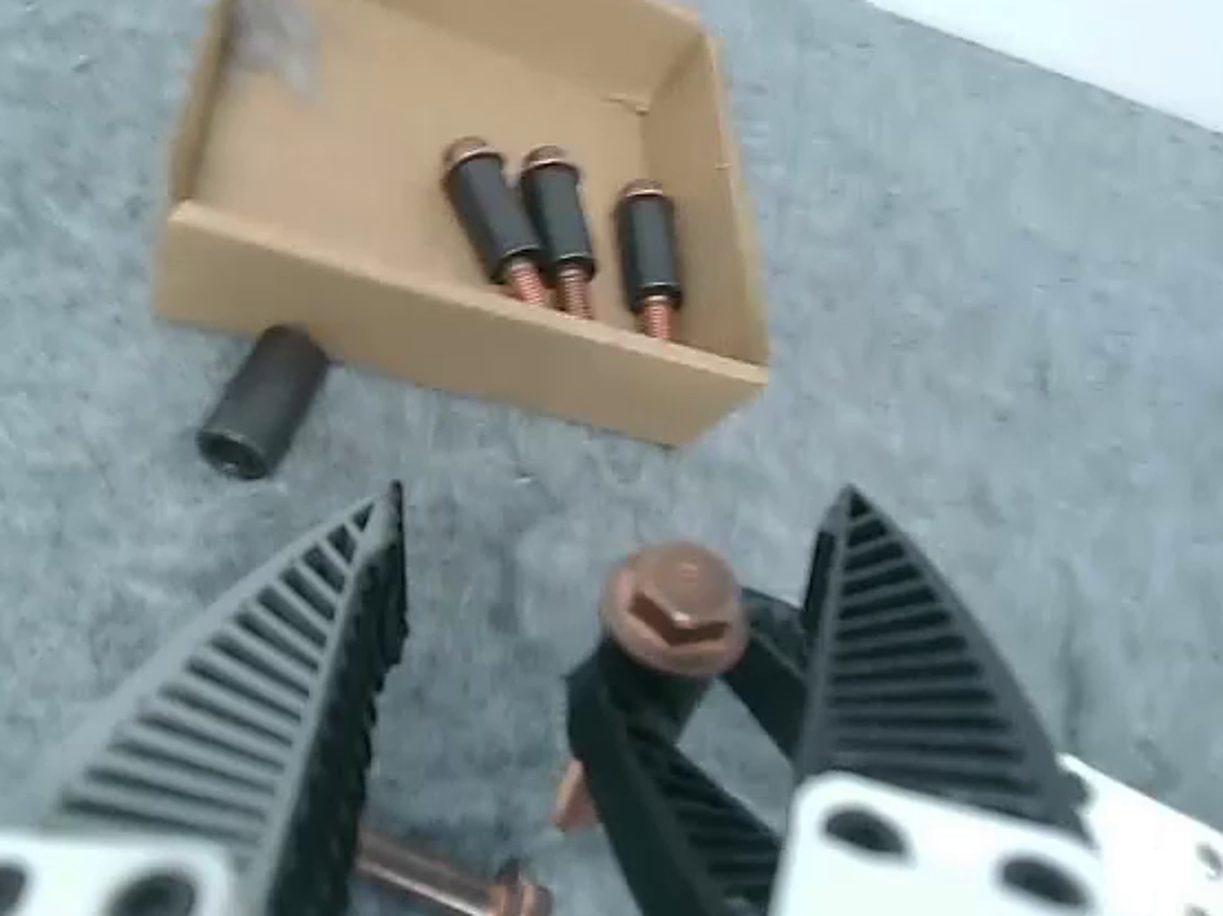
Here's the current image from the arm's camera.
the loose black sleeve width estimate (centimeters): 1.9
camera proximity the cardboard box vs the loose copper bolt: loose copper bolt
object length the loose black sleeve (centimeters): 3.9
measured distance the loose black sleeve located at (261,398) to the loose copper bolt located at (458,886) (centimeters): 11.1
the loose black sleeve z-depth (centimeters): 22.8
